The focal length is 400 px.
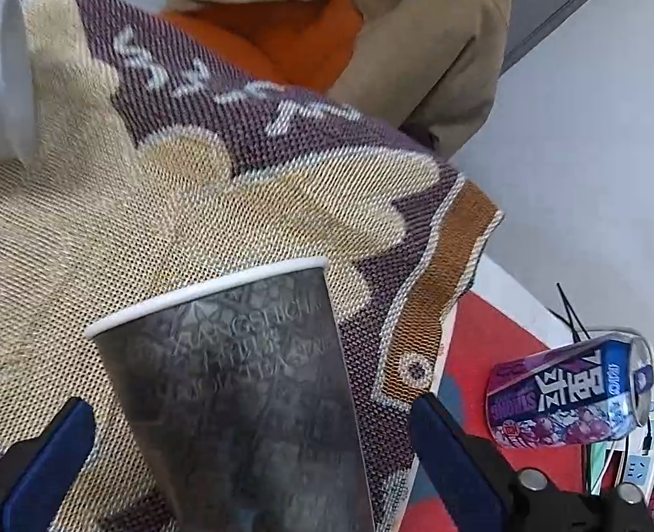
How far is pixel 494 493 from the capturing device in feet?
0.232

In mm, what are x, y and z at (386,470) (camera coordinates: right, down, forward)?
(37, 109, 197)

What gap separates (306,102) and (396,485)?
0.697 feet

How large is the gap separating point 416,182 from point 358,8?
465 millimetres

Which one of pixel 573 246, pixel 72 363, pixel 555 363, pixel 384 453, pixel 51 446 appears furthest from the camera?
pixel 573 246

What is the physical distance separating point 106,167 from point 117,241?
41mm

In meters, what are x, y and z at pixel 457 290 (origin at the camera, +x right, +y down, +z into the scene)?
(0.080, 0.014, 0.234)

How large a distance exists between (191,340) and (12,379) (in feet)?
0.338

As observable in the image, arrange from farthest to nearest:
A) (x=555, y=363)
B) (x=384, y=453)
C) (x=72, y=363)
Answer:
(x=555, y=363)
(x=384, y=453)
(x=72, y=363)

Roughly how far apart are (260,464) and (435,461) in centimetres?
4.9

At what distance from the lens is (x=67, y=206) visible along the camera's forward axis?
0.520ft

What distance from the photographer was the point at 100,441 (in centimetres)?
13.5

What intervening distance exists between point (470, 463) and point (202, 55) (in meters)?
0.233

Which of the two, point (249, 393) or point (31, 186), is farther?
point (31, 186)

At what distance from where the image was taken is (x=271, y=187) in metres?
0.194

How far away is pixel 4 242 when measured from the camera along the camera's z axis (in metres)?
0.139

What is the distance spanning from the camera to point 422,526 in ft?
0.677

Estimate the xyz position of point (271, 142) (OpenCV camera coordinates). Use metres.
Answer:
(-0.025, -0.060, 0.186)

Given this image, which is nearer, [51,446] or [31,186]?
[51,446]

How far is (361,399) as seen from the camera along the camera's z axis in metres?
0.207

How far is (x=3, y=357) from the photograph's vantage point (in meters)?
0.124

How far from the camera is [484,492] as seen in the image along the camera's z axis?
7.4 centimetres
